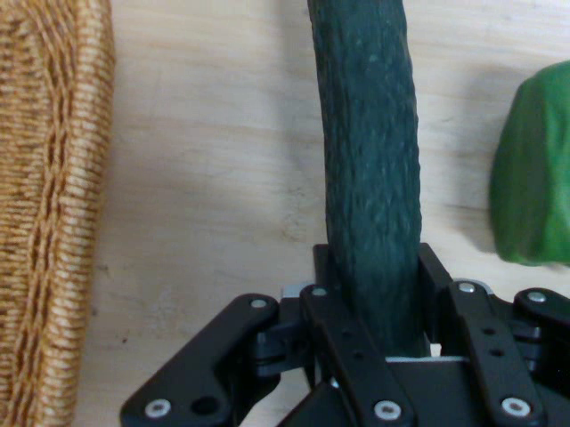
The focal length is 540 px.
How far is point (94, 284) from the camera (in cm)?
23.7
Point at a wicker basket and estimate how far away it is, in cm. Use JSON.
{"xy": [49, 205], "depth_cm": 23.0}
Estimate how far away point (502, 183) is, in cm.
22.6
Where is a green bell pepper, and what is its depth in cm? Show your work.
Pixel: (534, 169)
Edge pixels: (529, 78), (529, 264)
Size in pixels = 264 − 78 = 186 px
True size ≈ 7.2 cm
Depth = focal length × true size ÷ size in pixels = 540 × 7.2 ÷ 186 = 20.9 cm
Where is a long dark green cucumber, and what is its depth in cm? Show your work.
Pixel: (369, 169)
Edge pixels: (326, 180), (420, 172)
Size in pixels = √((420 − 326)² + (180 − 172)²) = 94 px
True size ≈ 3.0 cm
Depth = focal length × true size ÷ size in pixels = 540 × 3.0 ÷ 94 = 17.2 cm
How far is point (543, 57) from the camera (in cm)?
24.6
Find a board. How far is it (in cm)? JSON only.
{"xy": [215, 177], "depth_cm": 24.1}
